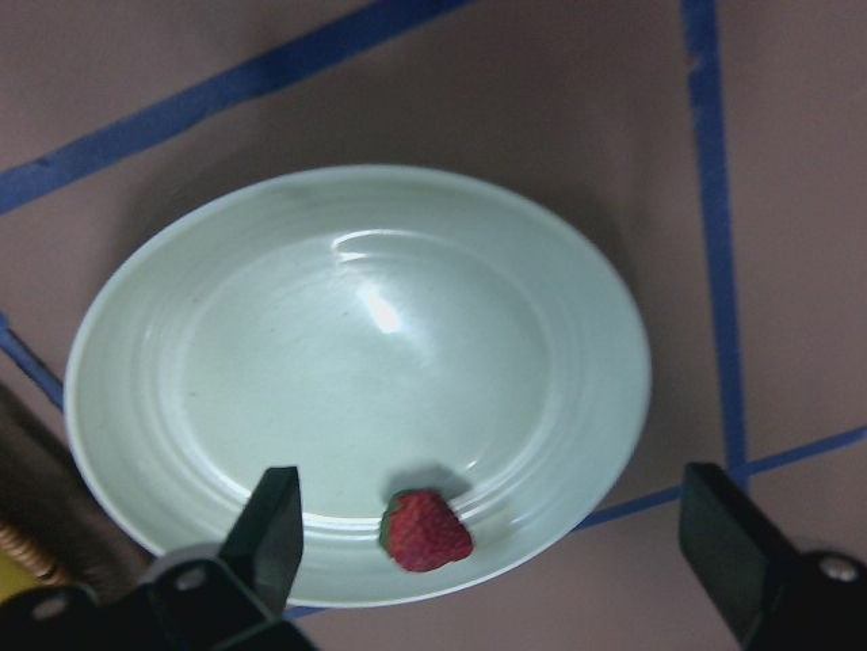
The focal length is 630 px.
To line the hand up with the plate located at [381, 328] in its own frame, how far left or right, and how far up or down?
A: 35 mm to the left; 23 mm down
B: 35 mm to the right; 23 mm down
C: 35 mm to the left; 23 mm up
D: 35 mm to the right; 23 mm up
C
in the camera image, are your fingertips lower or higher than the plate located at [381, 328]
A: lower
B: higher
A
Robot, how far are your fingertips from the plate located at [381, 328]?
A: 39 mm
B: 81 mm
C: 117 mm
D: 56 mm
B
